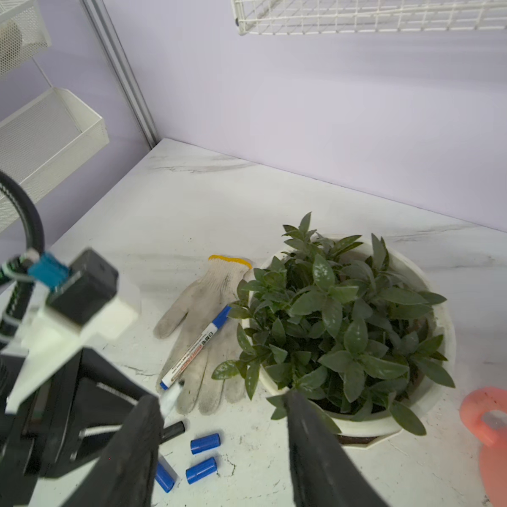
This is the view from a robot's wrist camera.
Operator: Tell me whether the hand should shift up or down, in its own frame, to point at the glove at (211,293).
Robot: down
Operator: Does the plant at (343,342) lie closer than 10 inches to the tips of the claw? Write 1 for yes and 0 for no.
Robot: 1
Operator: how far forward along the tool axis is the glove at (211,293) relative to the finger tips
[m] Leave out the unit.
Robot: 0.31
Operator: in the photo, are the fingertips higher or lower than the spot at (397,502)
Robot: higher
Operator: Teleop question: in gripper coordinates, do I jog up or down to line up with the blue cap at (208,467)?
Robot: down
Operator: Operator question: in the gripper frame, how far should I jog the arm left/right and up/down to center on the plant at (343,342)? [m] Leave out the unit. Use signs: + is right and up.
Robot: (0.09, -0.06)
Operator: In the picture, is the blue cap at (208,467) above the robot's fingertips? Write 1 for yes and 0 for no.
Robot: 0
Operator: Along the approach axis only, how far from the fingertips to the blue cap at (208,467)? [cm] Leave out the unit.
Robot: 12
